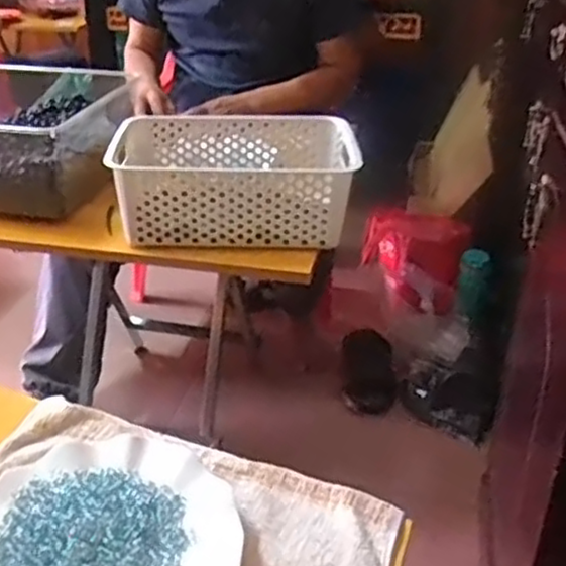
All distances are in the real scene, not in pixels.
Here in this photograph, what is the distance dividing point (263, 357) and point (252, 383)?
6.4 centimetres

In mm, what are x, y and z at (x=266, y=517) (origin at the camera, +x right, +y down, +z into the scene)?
(-12, 167, 523)

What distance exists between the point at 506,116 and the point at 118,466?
3.927 feet

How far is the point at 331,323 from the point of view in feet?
4.907

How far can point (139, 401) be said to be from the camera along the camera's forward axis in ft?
4.804

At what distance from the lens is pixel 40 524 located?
48.0 centimetres

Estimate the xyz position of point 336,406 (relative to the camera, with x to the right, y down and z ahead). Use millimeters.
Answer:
(102, 239, 1429)

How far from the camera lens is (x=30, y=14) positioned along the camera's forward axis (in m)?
2.495

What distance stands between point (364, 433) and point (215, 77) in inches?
30.33

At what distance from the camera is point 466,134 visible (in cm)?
168.2

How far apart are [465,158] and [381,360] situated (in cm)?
56.5

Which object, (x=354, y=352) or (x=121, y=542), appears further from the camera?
(x=354, y=352)

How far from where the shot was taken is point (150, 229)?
87.9cm

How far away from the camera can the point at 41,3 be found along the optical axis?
2.474m

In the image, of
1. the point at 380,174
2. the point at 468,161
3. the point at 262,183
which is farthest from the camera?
the point at 380,174

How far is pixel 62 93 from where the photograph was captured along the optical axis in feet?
3.678

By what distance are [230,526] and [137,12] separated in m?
1.212

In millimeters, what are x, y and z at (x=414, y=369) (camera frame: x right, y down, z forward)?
(250, 166, 1427)

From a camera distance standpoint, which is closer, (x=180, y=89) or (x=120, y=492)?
(x=120, y=492)

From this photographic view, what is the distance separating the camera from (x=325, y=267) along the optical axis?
1493mm

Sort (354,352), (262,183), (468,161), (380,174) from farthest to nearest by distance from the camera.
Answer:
(380,174), (468,161), (354,352), (262,183)

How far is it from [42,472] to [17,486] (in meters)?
0.020

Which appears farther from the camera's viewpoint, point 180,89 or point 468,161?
point 468,161
